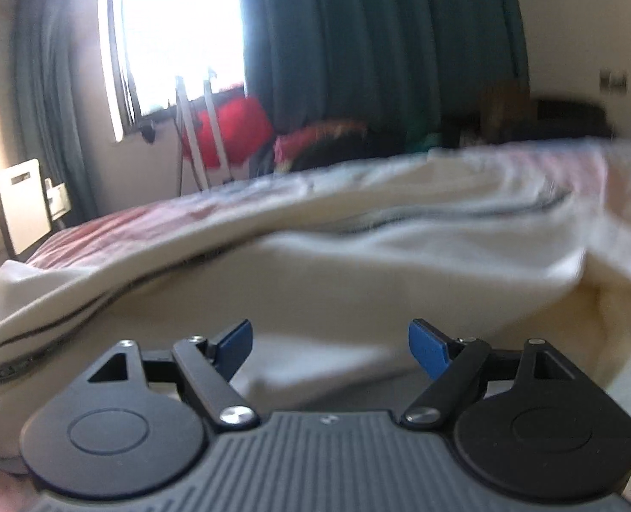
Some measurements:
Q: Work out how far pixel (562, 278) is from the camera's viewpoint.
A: Around 14.8 cm.
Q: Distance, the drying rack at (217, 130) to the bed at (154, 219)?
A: Around 78.1 cm.
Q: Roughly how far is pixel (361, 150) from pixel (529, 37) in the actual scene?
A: Around 146.7 cm.
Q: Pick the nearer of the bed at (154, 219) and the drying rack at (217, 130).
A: The bed.
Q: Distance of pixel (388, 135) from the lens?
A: Around 108.6 cm.
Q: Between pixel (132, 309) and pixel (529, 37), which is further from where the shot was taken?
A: Pixel (529, 37).
